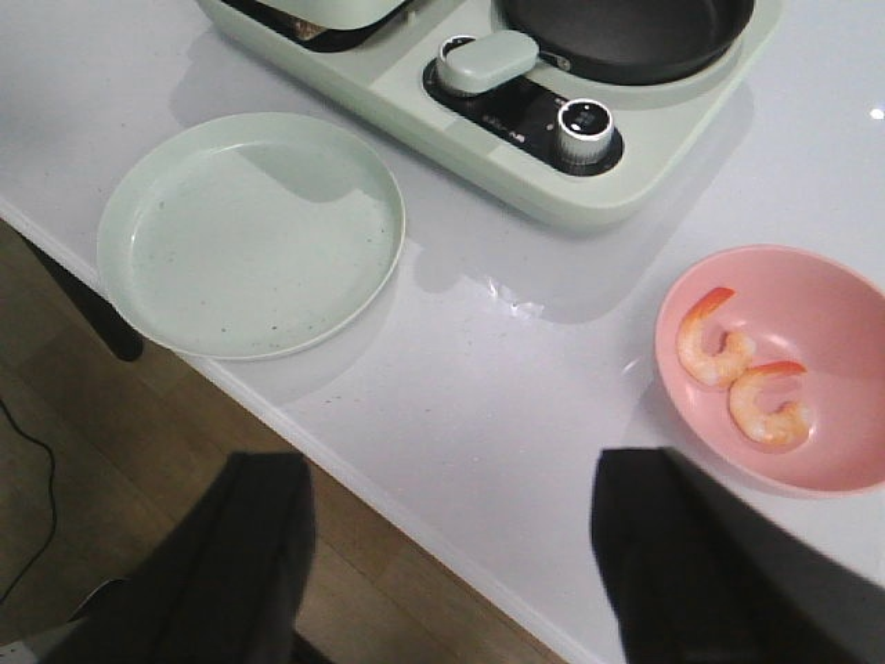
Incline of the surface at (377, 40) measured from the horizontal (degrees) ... 1
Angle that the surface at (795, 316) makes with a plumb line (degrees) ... 33
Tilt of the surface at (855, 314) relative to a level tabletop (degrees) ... 63
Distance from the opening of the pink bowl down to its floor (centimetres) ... 5.1
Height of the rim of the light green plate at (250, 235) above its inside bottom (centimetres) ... 1.6
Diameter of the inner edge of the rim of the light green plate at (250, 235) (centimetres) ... 17.7
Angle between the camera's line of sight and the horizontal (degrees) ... 62
